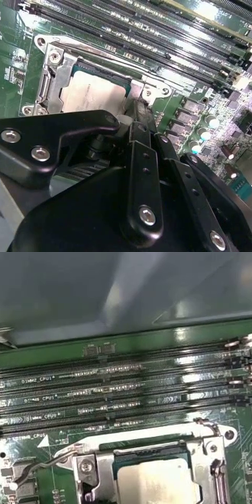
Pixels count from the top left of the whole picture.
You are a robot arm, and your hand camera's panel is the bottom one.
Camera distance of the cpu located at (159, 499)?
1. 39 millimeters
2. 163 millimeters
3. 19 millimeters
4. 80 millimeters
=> 2
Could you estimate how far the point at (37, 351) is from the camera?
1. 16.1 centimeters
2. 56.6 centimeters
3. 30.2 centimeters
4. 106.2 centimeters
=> 1
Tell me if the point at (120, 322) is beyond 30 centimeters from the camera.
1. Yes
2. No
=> 2
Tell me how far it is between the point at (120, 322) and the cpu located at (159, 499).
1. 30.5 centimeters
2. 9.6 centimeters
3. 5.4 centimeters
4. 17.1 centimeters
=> 2
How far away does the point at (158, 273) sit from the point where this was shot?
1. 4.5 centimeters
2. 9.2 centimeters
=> 2
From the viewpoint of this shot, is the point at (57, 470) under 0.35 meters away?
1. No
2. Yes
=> 2
